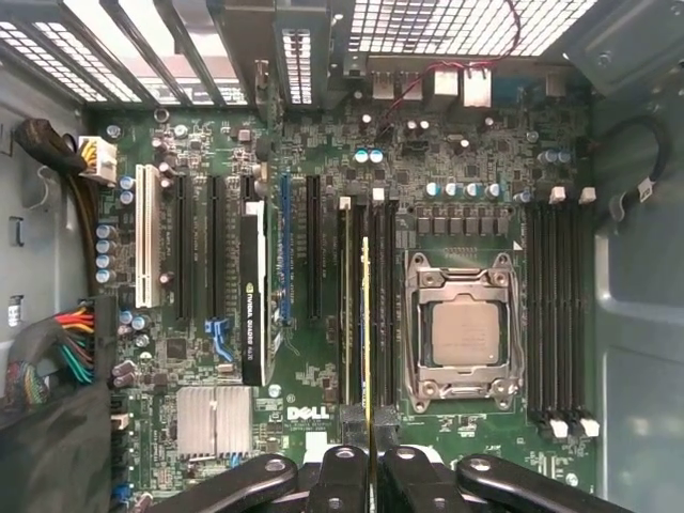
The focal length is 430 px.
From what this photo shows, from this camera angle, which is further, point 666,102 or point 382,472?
point 666,102

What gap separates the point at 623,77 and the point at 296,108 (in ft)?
0.60

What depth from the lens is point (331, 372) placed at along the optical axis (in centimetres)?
27.2

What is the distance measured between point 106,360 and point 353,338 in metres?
0.15

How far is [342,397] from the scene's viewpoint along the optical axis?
0.27 m

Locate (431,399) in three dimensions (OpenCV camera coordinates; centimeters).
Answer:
(5.9, 8.8, 27.4)

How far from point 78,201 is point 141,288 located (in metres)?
0.06

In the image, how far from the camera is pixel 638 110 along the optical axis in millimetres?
238

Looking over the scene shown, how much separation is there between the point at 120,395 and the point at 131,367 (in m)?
0.02

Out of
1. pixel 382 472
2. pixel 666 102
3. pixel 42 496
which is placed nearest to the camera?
pixel 382 472

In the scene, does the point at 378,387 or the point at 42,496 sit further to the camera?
the point at 378,387

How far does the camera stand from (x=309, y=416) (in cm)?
27.0

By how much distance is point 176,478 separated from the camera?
265 mm

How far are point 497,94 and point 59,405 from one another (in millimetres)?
303

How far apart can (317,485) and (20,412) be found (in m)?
0.16

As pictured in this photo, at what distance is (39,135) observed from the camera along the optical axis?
7.96 inches

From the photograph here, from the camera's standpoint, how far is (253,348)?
7.86 inches

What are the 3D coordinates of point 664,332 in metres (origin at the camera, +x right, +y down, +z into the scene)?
(0.176, 0.038, 0.228)

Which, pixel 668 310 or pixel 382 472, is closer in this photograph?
pixel 382 472

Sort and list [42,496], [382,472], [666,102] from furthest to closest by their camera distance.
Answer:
[666,102]
[42,496]
[382,472]

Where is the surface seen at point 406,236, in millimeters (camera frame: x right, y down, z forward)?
(43, -17, 275)

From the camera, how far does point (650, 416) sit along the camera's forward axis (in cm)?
23.7

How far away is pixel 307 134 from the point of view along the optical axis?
0.894 feet
